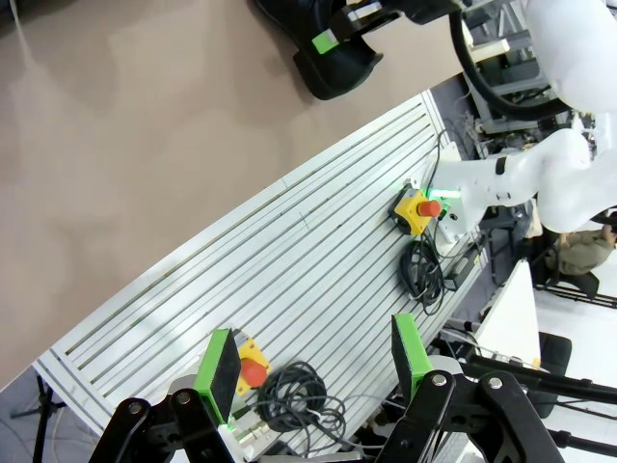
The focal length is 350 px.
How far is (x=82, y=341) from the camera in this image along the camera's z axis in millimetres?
435

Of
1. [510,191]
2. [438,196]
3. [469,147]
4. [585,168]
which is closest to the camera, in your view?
[585,168]

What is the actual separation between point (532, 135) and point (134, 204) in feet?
9.035

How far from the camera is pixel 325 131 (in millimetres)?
502

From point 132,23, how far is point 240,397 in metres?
0.595

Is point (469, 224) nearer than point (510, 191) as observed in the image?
No

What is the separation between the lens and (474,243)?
952mm

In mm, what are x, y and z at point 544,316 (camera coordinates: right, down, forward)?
(1869, 635, 2325)

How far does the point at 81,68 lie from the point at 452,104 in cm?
233.5

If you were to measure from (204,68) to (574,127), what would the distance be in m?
2.281

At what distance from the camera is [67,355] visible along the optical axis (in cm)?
41.9

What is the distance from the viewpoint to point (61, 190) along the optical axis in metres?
0.306

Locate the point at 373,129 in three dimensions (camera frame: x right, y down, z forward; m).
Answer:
(0.138, -0.238, 0.740)

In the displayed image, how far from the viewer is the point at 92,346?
1.454 feet

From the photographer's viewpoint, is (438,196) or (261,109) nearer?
(261,109)

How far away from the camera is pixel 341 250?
2.309 feet

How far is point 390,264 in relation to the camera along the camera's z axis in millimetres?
789

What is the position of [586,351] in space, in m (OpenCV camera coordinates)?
(1.948, 0.805, 1.827)

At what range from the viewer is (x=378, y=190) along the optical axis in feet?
2.481

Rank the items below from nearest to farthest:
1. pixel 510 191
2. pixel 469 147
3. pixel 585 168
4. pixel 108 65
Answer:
pixel 108 65
pixel 585 168
pixel 510 191
pixel 469 147

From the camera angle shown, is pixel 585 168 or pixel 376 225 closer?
pixel 585 168

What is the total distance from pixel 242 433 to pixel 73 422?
1.074 meters

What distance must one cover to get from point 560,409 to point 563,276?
98.9 centimetres
